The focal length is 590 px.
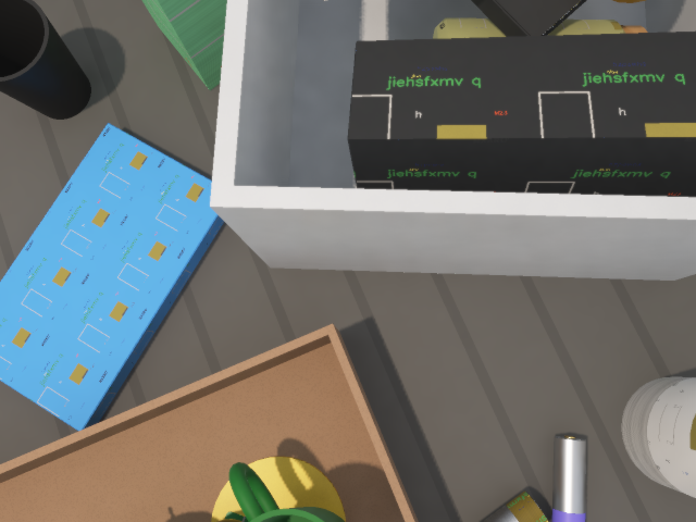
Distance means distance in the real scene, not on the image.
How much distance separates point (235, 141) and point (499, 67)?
14.8cm

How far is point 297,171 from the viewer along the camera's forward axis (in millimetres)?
462

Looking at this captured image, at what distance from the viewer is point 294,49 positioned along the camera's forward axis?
1.533 ft

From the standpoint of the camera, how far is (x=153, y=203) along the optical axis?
17.44 inches

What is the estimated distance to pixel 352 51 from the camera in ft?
1.570

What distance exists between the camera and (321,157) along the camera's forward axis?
1.519 feet

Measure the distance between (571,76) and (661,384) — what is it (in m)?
0.222

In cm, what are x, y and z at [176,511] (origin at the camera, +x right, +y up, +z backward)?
(-12.1, -17.7, -41.9)

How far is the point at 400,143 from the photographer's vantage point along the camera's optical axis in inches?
12.31

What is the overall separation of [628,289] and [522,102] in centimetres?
20.1

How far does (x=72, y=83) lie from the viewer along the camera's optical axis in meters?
0.449

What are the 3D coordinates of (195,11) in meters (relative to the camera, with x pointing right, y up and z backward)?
(-0.101, 0.165, -0.393)

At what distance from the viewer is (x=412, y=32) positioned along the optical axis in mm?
480

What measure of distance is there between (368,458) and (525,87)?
0.267 metres

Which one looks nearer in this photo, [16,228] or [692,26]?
[692,26]

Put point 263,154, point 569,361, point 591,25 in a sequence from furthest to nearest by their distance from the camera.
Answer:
1. point 569,361
2. point 591,25
3. point 263,154
